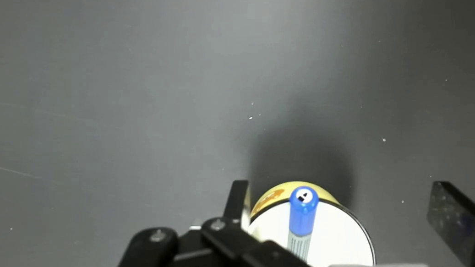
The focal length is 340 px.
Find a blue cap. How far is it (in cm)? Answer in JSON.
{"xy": [304, 199], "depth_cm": 19.9}
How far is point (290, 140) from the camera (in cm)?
30.8
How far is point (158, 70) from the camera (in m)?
0.300
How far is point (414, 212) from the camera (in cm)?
31.5
